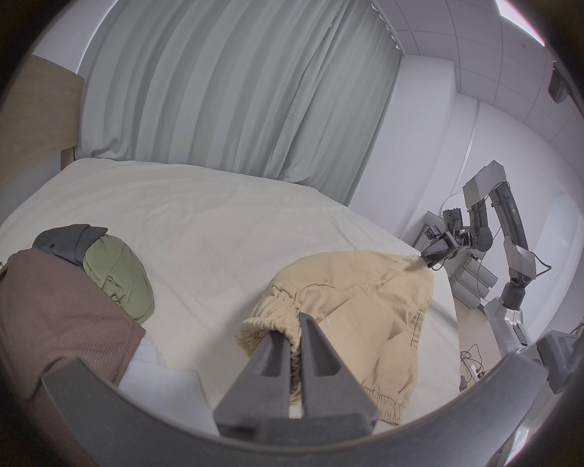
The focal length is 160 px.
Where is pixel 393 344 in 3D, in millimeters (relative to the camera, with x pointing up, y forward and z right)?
(-175, 191, 161)

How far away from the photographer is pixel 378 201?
2.008 m

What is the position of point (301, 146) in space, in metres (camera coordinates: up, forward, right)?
(0.788, 1.307, 0.091)

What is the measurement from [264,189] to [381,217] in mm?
1847

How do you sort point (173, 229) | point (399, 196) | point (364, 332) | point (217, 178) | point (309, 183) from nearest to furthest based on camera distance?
1. point (364, 332)
2. point (173, 229)
3. point (217, 178)
4. point (309, 183)
5. point (399, 196)

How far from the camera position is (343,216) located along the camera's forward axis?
37.33 inches

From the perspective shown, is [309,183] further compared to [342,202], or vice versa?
[342,202]

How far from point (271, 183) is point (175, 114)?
0.783 meters

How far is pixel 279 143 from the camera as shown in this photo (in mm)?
1163

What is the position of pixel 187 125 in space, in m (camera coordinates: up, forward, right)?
(0.668, 0.734, -0.641)

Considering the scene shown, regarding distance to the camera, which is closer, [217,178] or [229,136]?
[217,178]

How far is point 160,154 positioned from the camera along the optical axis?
0.732 metres

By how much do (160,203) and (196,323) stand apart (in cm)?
36.8

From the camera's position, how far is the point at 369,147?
1.835 meters

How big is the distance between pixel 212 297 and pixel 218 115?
1105mm

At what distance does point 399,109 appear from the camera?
151.9cm

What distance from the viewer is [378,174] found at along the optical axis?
6.293 ft

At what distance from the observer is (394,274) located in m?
0.287

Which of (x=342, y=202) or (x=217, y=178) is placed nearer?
(x=217, y=178)

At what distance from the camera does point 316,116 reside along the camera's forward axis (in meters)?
1.192

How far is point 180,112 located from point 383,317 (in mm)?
1212

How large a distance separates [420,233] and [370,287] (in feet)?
7.729

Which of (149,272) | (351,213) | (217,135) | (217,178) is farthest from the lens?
(351,213)
